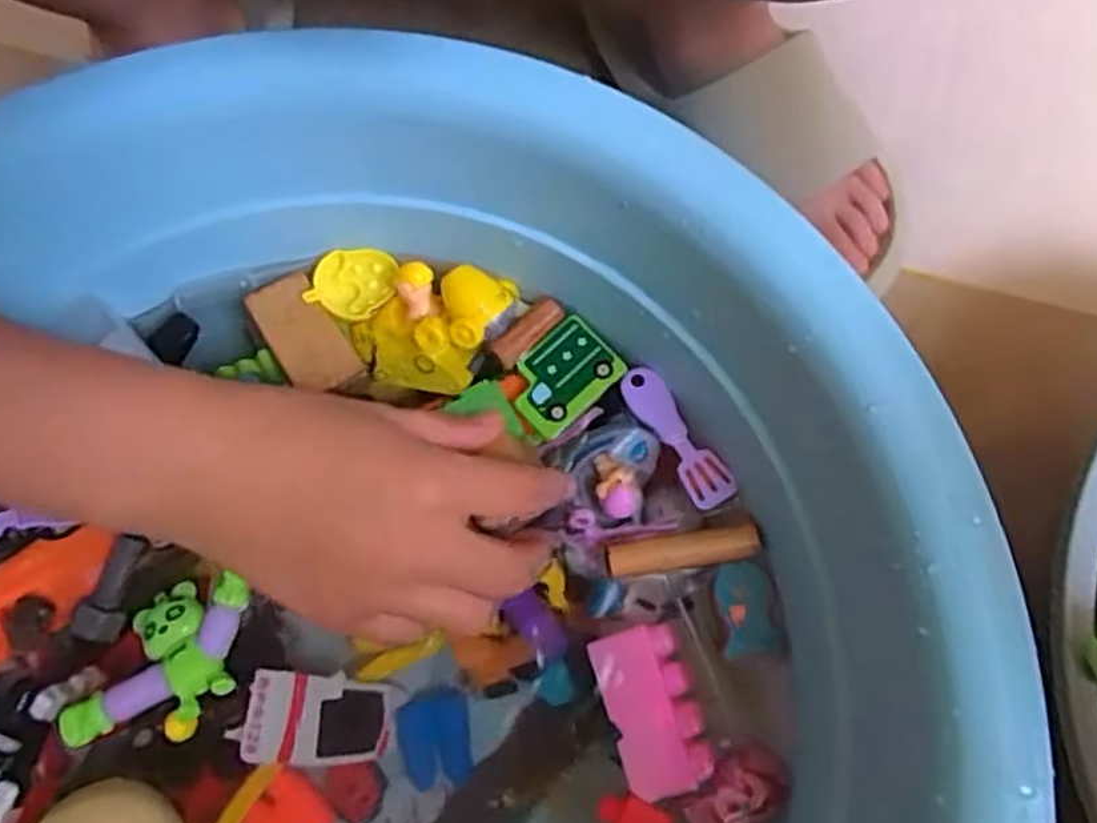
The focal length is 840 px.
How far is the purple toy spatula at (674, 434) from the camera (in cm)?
35.4
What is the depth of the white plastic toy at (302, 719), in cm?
35.0
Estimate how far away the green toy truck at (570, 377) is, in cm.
36.6
